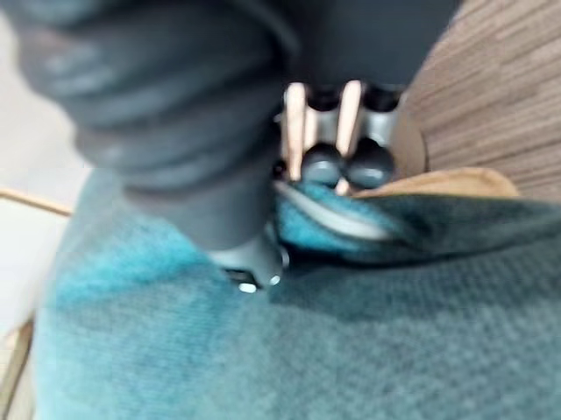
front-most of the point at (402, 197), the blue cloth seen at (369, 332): blue cloth seen at (369, 332)
